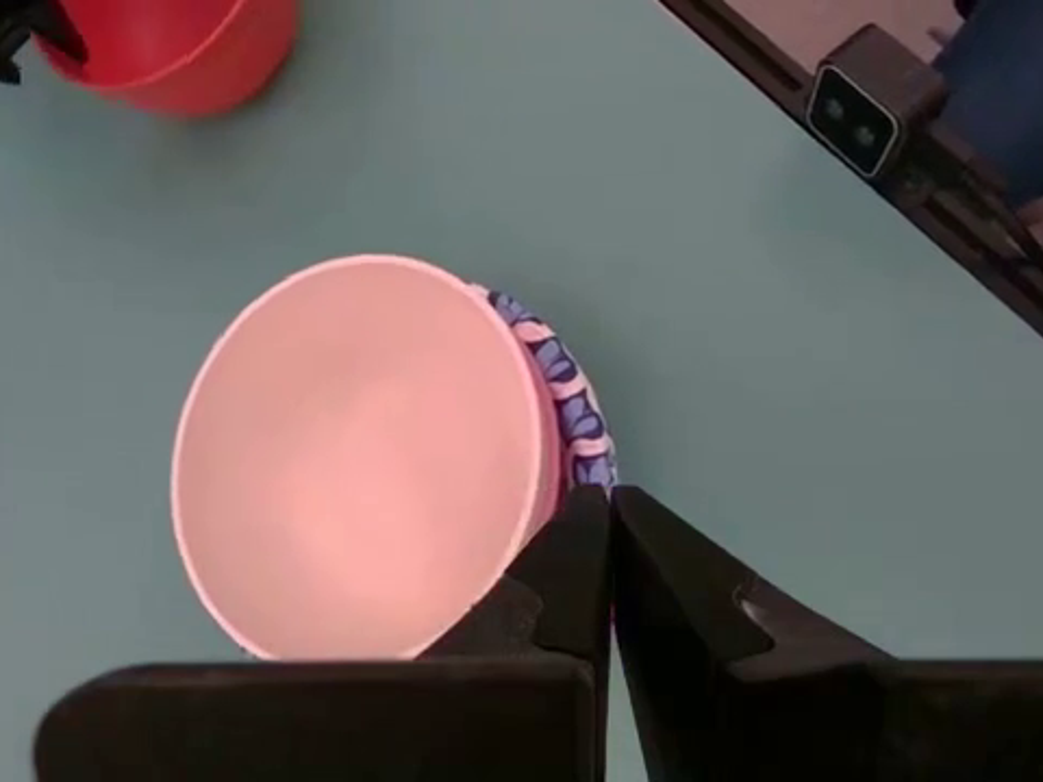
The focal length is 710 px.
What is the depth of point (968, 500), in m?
0.297
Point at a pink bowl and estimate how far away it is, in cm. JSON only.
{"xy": [368, 476], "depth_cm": 33.5}
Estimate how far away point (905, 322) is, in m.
0.319
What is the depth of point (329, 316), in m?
0.280
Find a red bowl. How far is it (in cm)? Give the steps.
Position in the image: (209, 57)
Opposite edges: (46, 58), (285, 58)
Size in pixels = 285 - 46 = 239 px
Real size ≈ 12.4 cm
Depth = focal length × real size / size in pixels = 710 × 12.4 / 239 = 36.8 cm
